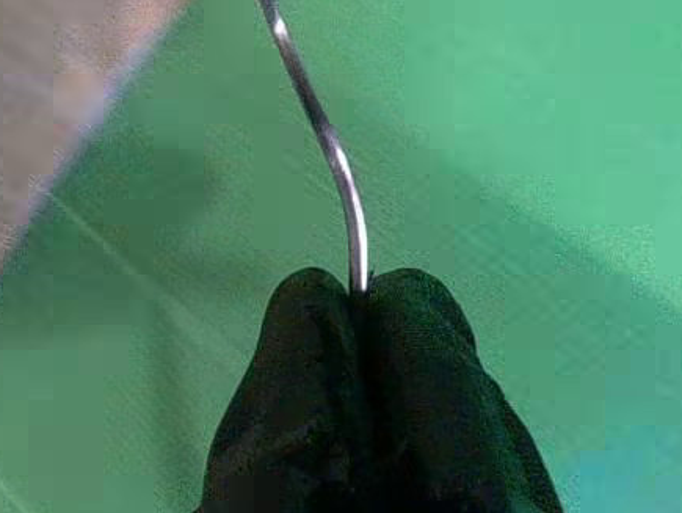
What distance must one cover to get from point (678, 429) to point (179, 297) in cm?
15.9

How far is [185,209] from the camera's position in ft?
0.717

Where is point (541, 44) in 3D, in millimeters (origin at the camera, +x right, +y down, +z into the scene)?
(62, -66, 199)

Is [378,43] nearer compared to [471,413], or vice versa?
[471,413]

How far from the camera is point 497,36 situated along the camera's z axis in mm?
202

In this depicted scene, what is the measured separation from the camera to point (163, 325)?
0.219 metres

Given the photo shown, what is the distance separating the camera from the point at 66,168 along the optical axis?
22.0 cm

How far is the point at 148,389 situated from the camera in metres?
0.220

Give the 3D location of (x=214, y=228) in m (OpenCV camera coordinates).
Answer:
(-0.044, -0.010, 0.216)

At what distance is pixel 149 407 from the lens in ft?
0.719

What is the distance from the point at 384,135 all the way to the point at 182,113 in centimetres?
7.2

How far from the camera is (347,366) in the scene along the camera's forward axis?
73 millimetres

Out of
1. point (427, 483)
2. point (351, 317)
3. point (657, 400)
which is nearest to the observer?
point (427, 483)

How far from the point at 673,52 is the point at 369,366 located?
16.6 cm

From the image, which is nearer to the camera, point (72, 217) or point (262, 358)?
point (262, 358)

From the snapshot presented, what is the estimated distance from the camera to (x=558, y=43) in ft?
0.650
